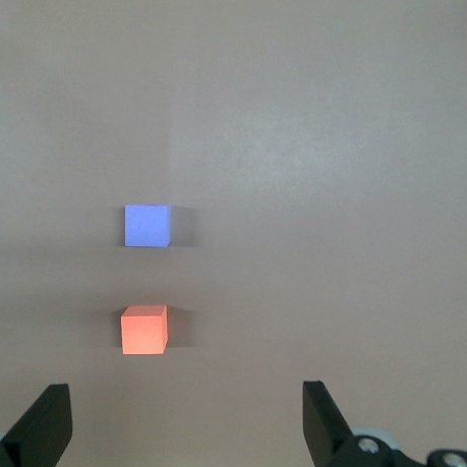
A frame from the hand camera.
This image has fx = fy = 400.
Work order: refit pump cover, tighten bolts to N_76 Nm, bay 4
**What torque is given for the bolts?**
N_76 Nm

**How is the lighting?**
The lighting is soft and rather dim, with a faint bright patch towards the upper right.

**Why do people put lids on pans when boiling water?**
A lid traps heat and steam, so the water boils faster.

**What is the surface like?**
A plain, greyish-beige flat surface

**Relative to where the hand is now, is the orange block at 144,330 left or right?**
For the orange block at 144,330, it's left.

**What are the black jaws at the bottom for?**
They are normally used for gripping and picking things up.

